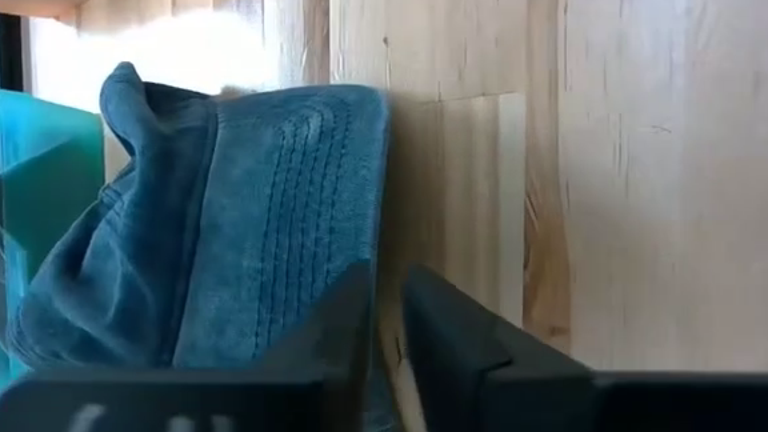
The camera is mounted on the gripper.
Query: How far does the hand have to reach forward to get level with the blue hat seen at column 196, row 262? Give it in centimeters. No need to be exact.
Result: 6 centimeters.
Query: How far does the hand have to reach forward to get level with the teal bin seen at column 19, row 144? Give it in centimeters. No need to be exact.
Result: 20 centimeters.
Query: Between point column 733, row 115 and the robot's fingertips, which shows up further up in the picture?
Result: Point column 733, row 115.
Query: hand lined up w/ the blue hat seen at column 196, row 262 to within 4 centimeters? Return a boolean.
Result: False
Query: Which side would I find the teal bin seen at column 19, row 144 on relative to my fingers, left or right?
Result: Left.
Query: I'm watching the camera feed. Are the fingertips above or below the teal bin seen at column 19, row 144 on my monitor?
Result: Below.
